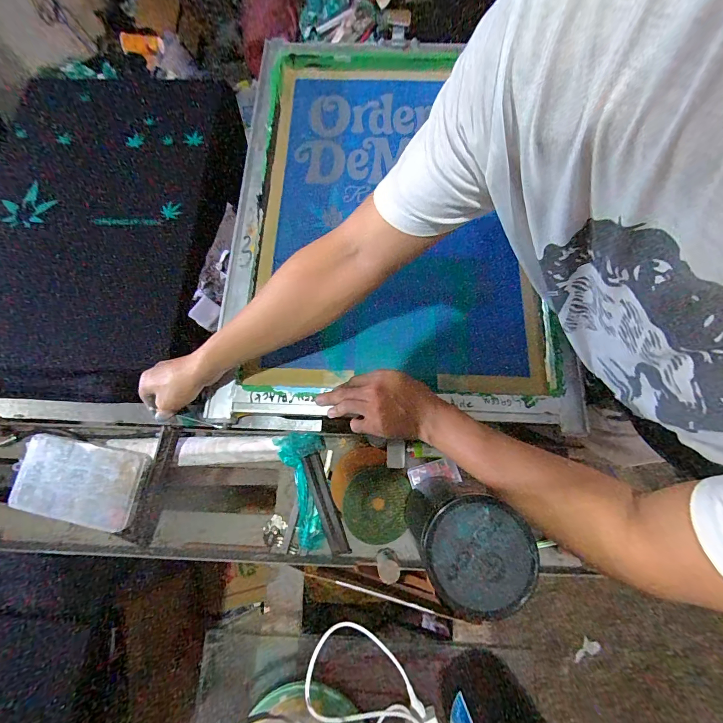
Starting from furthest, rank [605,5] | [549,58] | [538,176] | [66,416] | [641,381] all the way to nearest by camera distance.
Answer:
[66,416] > [641,381] > [538,176] > [549,58] > [605,5]

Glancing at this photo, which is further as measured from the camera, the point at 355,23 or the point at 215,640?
the point at 355,23

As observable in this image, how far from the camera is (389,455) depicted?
0.454 metres

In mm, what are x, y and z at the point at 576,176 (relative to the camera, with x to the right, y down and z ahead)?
(146, -125, 231)

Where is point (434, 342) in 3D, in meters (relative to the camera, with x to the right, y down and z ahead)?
(0.120, -0.032, 0.558)

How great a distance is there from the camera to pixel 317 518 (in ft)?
1.509

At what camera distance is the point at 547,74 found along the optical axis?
0.662ft

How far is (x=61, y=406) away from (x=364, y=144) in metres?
0.691

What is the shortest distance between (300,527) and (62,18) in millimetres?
2059

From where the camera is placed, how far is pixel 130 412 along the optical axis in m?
0.528

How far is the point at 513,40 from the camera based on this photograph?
0.205m

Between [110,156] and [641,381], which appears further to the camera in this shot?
[110,156]

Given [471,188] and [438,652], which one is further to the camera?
[438,652]

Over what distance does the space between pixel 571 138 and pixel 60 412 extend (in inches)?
27.99

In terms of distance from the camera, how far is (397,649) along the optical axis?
1.405ft

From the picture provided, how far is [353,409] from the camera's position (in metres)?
0.437

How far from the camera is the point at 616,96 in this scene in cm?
18.9

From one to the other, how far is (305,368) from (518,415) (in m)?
0.316

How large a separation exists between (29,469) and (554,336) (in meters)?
0.776

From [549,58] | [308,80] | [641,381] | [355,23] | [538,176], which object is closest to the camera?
[549,58]

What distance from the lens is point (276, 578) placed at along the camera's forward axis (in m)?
0.461

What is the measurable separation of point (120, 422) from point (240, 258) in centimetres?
31.2

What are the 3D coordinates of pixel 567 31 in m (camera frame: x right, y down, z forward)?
(0.114, -0.182, 0.189)
